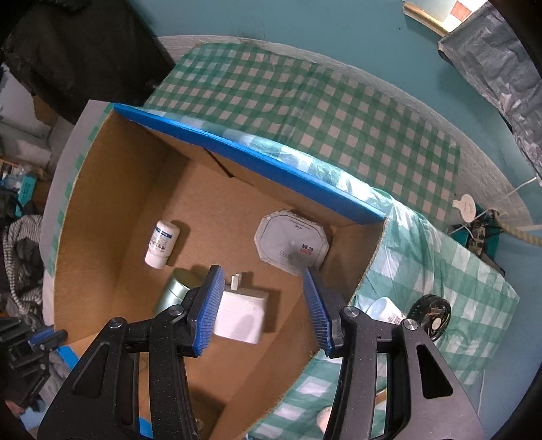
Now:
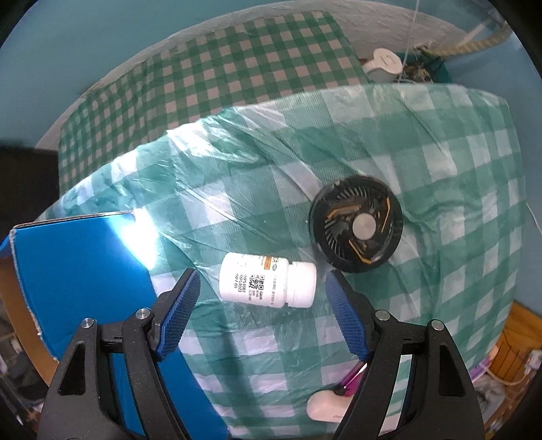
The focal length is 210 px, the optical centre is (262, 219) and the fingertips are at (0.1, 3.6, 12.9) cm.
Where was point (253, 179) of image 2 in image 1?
[413, 266]
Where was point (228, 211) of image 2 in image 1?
[393, 273]
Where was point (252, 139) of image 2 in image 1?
[426, 247]
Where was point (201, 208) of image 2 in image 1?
[383, 261]
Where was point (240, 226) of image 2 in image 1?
[392, 285]
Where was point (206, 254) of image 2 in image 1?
[366, 288]
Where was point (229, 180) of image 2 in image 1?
[405, 258]
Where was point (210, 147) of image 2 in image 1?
[408, 233]
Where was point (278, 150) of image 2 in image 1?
[431, 261]
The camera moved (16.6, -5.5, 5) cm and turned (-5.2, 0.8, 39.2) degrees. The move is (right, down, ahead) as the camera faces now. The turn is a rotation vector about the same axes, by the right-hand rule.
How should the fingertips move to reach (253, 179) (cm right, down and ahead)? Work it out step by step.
Match in image 1: (413, 266)
Lens distortion: too large to triangulate
Estimated depth ≈ 14.0 cm
Right of the camera = (x − centre x) × depth ÷ focal length = (253 − 262) × 14.0 ÷ 210 = -0.6 cm
Down from the camera = (y − centre y) × depth ÷ focal length = (179 − 219) × 14.0 ÷ 210 = -2.7 cm
From the fingertips = (right, down, depth) − fingertips = (-0.6, -2.7, 14.0) − (0.1, 3.6, 12.9) = (-0.7, -6.3, 1.1) cm
Between the fingers? no
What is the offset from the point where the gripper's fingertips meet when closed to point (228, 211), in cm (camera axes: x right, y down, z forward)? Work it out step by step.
Match in image 1: (393, 273)
Lens distortion: too large to triangulate
Estimated depth ≈ 14.5 cm
Right of the camera = (x − centre x) × depth ÷ focal length = (228 − 262) × 14.5 ÷ 210 = -2.3 cm
Down from the camera = (y − centre y) × depth ÷ focal length = (211 − 219) × 14.5 ÷ 210 = -0.6 cm
From the fingertips = (right, down, depth) − fingertips = (-2.3, -0.6, 14.5) − (0.1, 3.6, 12.9) = (-2.4, -4.2, 1.6) cm
Between the fingers? no
